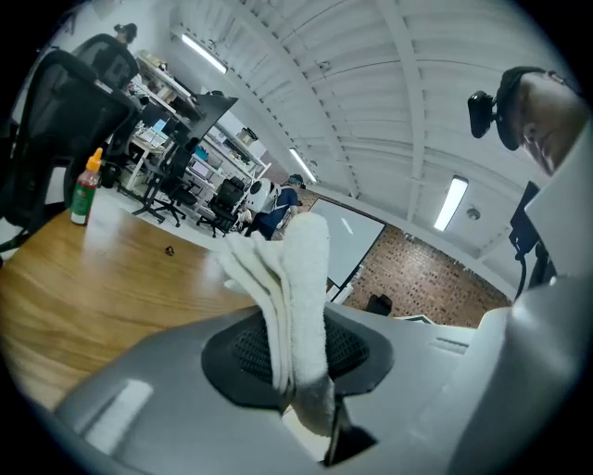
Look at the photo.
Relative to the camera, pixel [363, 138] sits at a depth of 6ft.
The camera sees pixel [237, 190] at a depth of 9ft.
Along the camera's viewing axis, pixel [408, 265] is 8ft out.
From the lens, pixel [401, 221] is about 9ft away.
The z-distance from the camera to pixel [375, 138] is 6ft.
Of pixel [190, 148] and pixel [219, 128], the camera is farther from pixel [219, 128].
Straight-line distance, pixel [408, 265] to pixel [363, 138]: 8ft.
